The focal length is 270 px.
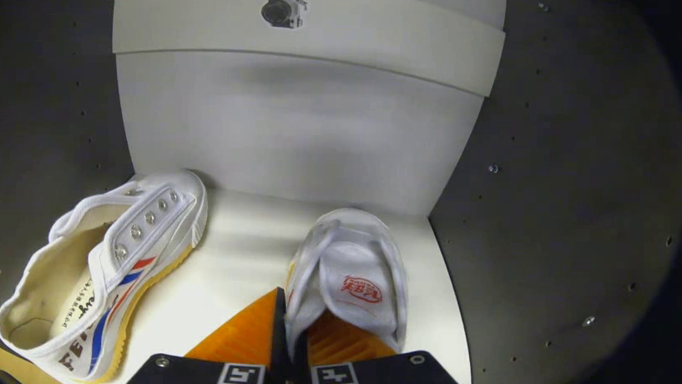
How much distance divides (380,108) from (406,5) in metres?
0.102

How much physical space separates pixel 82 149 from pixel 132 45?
0.386 ft

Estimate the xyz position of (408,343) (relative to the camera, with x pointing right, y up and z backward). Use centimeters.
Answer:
(5.5, -12.6, -16.8)

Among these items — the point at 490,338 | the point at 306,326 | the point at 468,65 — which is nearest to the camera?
the point at 306,326

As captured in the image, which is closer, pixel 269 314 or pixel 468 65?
pixel 269 314

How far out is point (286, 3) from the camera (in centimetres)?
15.5

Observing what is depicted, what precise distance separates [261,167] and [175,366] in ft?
0.715

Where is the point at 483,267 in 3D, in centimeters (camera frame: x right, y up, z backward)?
(11.5, -6.8, -18.8)

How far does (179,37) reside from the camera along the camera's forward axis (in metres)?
0.160

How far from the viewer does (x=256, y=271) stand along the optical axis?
202 mm

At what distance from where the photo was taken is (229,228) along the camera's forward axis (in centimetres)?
23.6

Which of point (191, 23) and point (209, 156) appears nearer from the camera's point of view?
point (191, 23)

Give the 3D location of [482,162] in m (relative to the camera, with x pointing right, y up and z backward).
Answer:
(0.124, 0.027, -0.213)

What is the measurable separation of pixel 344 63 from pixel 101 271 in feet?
0.735

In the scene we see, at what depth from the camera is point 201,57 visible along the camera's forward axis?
175 mm

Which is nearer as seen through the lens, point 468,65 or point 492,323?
point 492,323

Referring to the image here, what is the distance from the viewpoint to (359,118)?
0.221 meters

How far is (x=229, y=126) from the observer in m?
0.220

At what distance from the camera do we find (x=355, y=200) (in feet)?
0.925

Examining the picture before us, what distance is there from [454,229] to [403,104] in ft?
0.450

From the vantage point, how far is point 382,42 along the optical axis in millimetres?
178

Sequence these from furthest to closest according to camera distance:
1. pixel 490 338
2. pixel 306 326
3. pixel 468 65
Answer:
pixel 468 65 > pixel 490 338 > pixel 306 326

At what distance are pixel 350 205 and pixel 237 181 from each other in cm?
12.0
